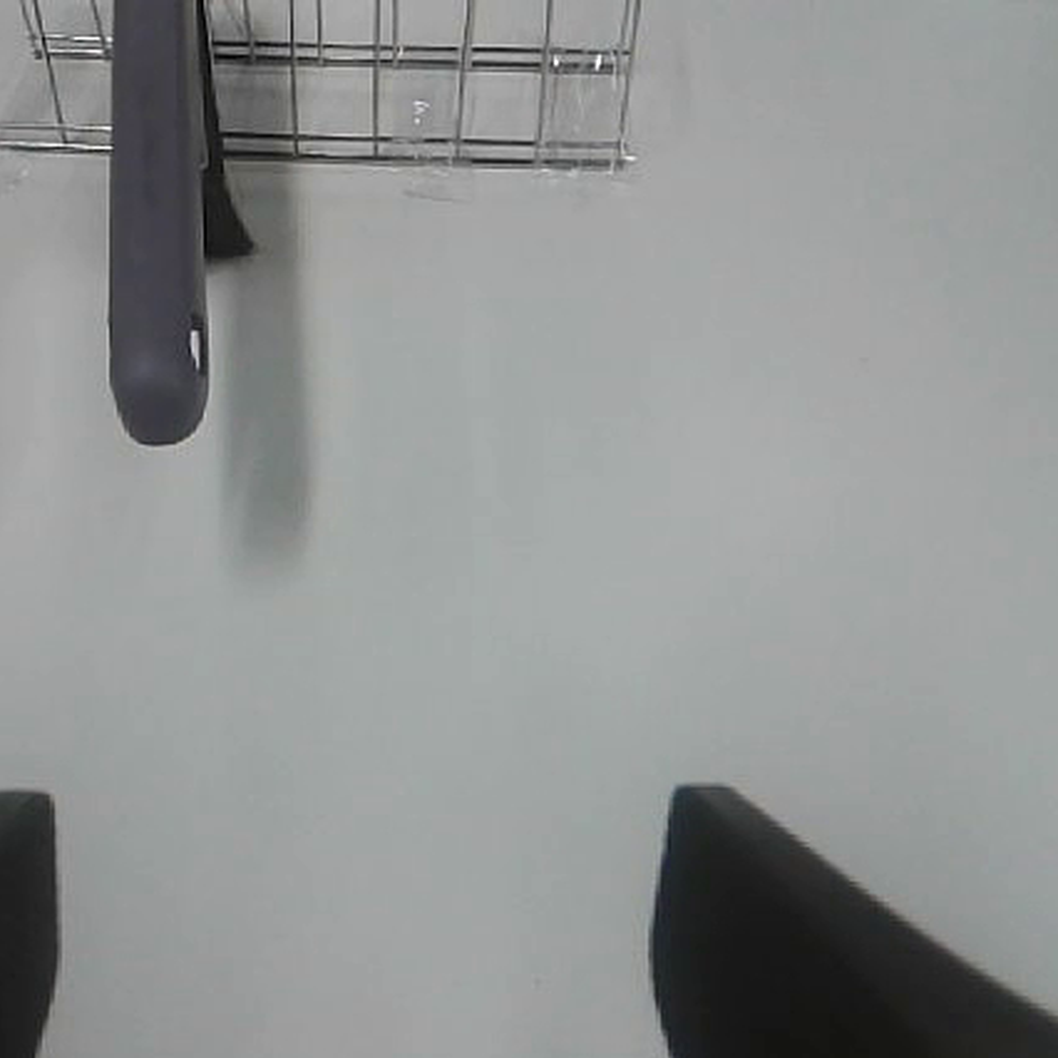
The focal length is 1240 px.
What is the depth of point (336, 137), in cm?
58.4
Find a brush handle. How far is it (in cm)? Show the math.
Location: (157, 105)
Edge pixels: (110, 222), (199, 222)
Apparent span = 199 - 110 = 89 px
Physical span ≈ 2.7 cm
Distance from the camera = focal length * physical span / apparent span = 1240 * 2.7 / 89 = 37.6 cm
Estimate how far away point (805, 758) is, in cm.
37.8
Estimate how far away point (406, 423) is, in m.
0.47
